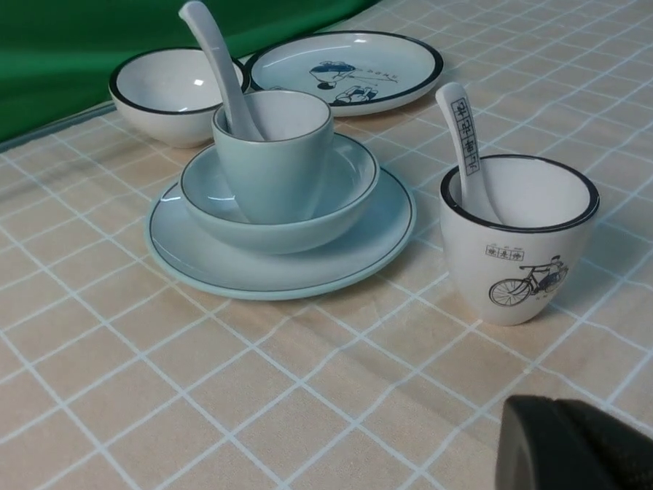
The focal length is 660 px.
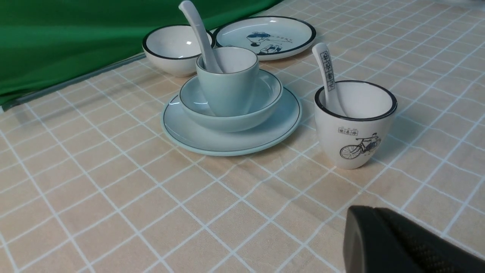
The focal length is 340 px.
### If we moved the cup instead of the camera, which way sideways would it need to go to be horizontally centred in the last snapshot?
Left.

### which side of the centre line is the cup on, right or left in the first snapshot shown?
Right.

